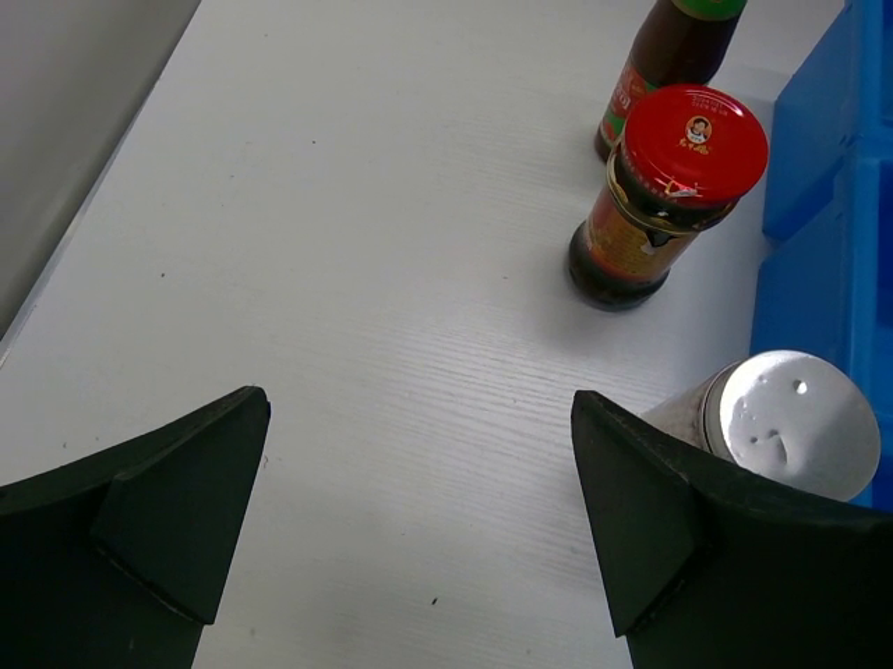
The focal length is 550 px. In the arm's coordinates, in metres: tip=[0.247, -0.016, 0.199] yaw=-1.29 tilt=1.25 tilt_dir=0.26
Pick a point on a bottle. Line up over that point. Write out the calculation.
Bottle: pixel (680, 45)
Going straight down, the gripper lands at: (415, 483)
Offset right in the image ≈ 0.144 m
Offset up in the image ≈ 0.223 m
Image right, in the arm's axes = (cos(yaw), sin(yaw)) = (cos(-1.29), sin(-1.29)) = (0.277, -0.961)
Image up, in the arm's axes = (-sin(yaw), cos(yaw)) = (0.961, 0.277)
Move = offset right × image right + offset up × image up = 0.144 × (0.277, -0.961) + 0.223 × (0.961, 0.277) = (0.254, -0.077) m
Goal = tip + move = (0.247, -0.016) + (0.254, -0.077) = (0.501, -0.093) m
Length of the move = √(0.254² + (-0.077)²) = 0.265 m
Lined up already (within 0.02 m)? 0.265 ≥ 0.02, so no
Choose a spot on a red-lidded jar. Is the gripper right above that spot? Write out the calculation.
Red-lidded jar: pixel (689, 154)
Going straight down, the gripper lands at: (415, 483)
Offset right in the image ≈ 0.123 m
Offset up in the image ≈ 0.129 m
Image right, in the arm's axes = (cos(yaw), sin(yaw)) = (cos(-1.29), sin(-1.29)) = (0.277, -0.961)
Image up, in the arm's axes = (-sin(yaw), cos(yaw)) = (0.961, 0.277)
Move = offset right × image right + offset up × image up = 0.123 × (0.277, -0.961) + 0.129 × (0.961, 0.277) = (0.158, -0.082) m
Goal = tip + move = (0.247, -0.016) + (0.158, -0.082) = (0.405, -0.098) m
Length of the move = √(0.158² + (-0.082)²) = 0.178 m
Lined up (within 0.02 m)? 0.178 ≥ 0.02, so no
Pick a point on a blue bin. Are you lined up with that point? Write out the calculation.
Blue bin: pixel (826, 278)
Going straight down, the gripper lands at: (415, 483)
Offset right in the image ≈ 0.210 m
Offset up in the image ≈ 0.092 m
Image right, in the arm's axes = (cos(yaw), sin(yaw)) = (cos(-1.29), sin(-1.29)) = (0.277, -0.961)
Image up, in the arm's axes = (-sin(yaw), cos(yaw)) = (0.961, 0.277)
Move = offset right × image right + offset up × image up = 0.210 × (0.277, -0.961) + 0.092 × (0.961, 0.277) = (0.147, -0.176) m
Goal = tip + move = (0.247, -0.016) + (0.147, -0.176) = (0.394, -0.192) m
Length of the move = √(0.147² + (-0.176)²) = 0.229 m
Lined up (within 0.02 m)? 0.229 ≥ 0.02, so no
